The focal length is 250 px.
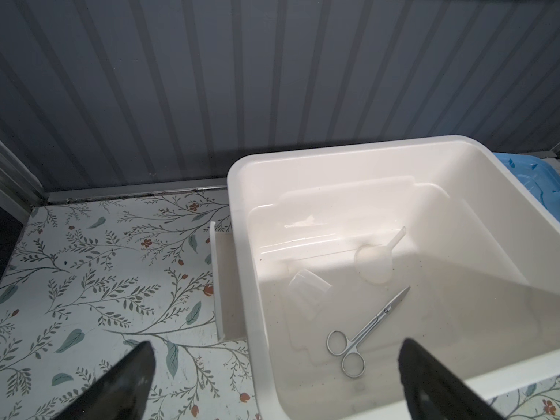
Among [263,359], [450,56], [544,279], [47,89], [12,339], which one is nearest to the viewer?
[263,359]

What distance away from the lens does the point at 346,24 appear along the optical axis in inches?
13.23

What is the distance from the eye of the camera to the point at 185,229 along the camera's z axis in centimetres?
40.6

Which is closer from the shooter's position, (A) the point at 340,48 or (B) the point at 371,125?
(A) the point at 340,48

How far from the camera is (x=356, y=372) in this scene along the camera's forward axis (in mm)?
312

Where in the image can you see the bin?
[342,146]

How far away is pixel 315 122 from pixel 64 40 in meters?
0.36

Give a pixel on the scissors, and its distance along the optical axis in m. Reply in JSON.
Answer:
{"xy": [367, 330], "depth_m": 0.340}

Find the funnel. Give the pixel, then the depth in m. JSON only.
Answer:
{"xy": [378, 260], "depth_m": 0.403}

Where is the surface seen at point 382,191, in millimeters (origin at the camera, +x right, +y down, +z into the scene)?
(147, -25, 357)

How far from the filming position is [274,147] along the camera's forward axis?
47.4cm

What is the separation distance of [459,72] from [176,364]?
0.60 meters

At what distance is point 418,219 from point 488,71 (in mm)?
276

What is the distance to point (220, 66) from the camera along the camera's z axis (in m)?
0.34

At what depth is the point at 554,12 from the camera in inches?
14.92

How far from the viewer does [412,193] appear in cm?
37.5

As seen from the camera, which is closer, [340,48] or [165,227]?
[340,48]

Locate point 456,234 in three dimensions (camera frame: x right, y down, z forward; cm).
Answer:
(24.7, 3.2, 34.9)

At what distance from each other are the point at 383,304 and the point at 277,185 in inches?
9.09

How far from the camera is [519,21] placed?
1.243 feet

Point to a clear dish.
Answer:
(307, 294)
